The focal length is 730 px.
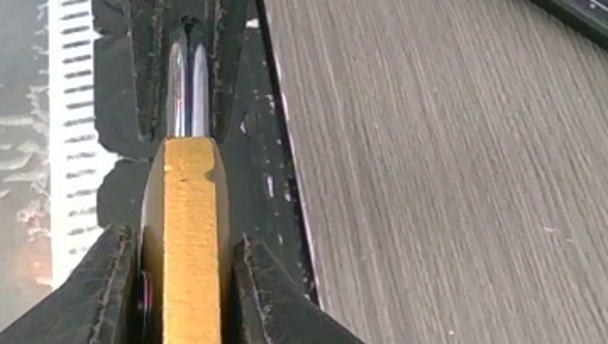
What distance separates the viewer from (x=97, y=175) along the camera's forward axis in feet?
1.270

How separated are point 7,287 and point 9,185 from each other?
58 mm

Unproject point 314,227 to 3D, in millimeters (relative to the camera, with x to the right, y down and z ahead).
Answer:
(4, 28, 377)

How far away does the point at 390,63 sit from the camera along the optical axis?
0.420 meters

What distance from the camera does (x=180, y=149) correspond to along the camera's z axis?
123 millimetres

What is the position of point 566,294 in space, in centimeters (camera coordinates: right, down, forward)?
(12.1, 5.7, 36.4)

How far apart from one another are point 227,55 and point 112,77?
0.274 meters

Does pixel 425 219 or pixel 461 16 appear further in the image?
pixel 461 16

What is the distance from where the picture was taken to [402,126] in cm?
40.3

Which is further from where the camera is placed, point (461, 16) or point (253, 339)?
point (461, 16)

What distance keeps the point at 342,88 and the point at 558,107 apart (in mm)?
113

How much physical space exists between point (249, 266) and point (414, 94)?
306 millimetres

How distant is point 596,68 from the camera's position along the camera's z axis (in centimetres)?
41.8

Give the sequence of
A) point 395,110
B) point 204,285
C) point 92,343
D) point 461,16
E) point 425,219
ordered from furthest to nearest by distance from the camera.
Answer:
point 461,16, point 395,110, point 425,219, point 204,285, point 92,343

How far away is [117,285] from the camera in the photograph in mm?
107

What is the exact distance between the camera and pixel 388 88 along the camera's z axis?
0.413 metres

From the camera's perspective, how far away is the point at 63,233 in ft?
1.222

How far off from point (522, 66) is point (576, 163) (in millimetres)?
62

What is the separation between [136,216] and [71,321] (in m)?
0.290

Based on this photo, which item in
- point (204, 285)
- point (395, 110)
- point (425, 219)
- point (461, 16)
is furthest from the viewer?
point (461, 16)

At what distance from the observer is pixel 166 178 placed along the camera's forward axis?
119 millimetres

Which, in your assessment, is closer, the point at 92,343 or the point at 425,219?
the point at 92,343

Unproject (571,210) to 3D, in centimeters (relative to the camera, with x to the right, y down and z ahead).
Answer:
(13.0, 1.9, 38.2)
